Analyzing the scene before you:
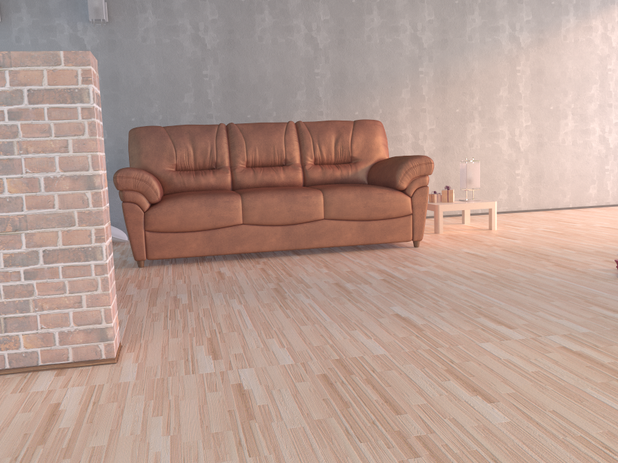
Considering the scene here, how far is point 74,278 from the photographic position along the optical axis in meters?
2.05

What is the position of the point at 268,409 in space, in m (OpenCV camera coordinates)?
(-0.11, 0.49, 1.68)

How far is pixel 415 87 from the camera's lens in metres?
6.05

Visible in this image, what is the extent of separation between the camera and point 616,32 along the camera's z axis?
6451 mm

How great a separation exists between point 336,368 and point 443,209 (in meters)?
3.28

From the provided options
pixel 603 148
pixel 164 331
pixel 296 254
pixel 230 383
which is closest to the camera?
pixel 230 383

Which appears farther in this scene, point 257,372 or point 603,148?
point 603,148

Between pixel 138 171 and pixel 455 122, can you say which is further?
pixel 455 122

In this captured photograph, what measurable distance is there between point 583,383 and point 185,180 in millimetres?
3346

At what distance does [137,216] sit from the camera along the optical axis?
3920 millimetres

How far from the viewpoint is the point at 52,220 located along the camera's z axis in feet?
6.62

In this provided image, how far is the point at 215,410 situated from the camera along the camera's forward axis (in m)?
1.69

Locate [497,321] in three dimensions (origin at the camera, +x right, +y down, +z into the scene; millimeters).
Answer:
(755, 360, 2460)

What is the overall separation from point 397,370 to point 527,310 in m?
0.93

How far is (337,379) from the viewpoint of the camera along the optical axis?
1.89 m

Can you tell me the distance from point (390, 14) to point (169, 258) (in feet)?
11.2

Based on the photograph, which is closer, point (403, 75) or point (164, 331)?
point (164, 331)

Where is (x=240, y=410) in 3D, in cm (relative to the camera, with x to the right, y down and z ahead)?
(-19, 50, 168)

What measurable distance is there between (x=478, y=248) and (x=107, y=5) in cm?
378

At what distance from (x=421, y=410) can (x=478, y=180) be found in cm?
391

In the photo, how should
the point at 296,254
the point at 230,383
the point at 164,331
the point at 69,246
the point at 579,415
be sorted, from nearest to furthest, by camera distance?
the point at 579,415 → the point at 230,383 → the point at 69,246 → the point at 164,331 → the point at 296,254

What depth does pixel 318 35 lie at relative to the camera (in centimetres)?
578

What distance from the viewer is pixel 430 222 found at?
5.83 meters
